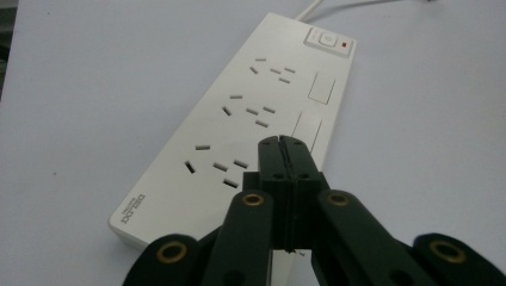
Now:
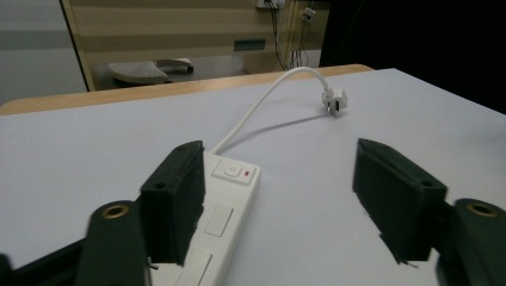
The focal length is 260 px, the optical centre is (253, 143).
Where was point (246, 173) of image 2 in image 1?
[343, 44]
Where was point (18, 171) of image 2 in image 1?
[86, 25]
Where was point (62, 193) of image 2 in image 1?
[138, 52]
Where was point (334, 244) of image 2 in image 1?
[436, 131]
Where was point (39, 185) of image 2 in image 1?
[112, 41]
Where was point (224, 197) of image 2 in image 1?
[323, 66]
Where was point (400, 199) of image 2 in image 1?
on the gripper
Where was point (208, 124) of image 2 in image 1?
out of view
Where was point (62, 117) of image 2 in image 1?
out of view
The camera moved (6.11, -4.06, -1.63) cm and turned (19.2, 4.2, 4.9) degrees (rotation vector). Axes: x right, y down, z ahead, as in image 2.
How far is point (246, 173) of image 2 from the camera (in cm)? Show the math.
In image 1: (343, 44)
Lens distortion: small
Without the rotation = (343, 44) rotated by (-19.2, -4.2, -4.9) degrees = (312, 131)
Parallax in x = 312 − 246 = 66 px
Pixels from centre = 312 − 253 = 59 px
Depth = (focal length × move right − pixels from centre × move ahead) ÷ parallax = (260 × 6.11 − 59 × (-1.63)) ÷ 66 = (1588.6 − (-96.17)) ÷ 66 = 1684.77 ÷ 66 = 25.5 cm
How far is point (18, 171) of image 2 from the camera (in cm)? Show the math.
In image 1: (86, 25)
Lens distortion: small
Without the rotation = (86, 25) rotated by (-19.2, -4.2, -4.9) degrees = (67, 130)
Parallax in x = 67 − 18 = 49 px
Pixels from centre = 67 − 253 = -186 px
Depth = (focal length × move right − pixels from centre × move ahead) ÷ parallax = (260 × 6.11 − (-186) × (-1.63)) ÷ 49 = (1588.6 − 303.18) ÷ 49 = 1285.42 ÷ 49 = 26.2 cm
